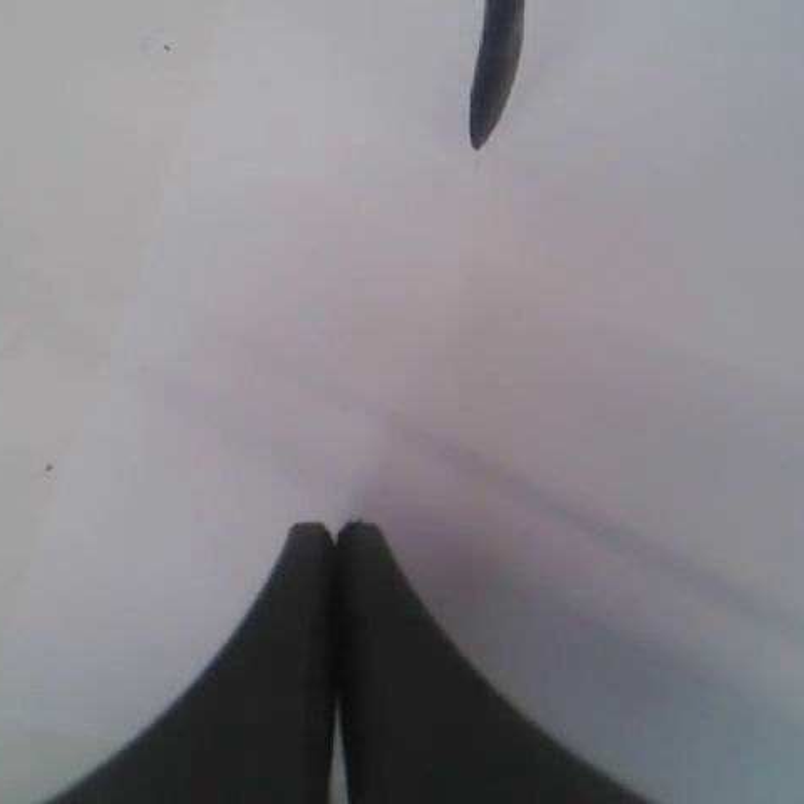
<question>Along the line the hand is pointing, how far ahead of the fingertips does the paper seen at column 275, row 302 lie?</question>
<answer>About 54 millimeters.</answer>
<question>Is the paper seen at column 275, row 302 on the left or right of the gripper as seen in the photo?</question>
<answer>Left.</answer>
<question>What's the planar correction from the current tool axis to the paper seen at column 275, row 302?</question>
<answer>Left by 11 millimeters; up by 27 millimeters.</answer>
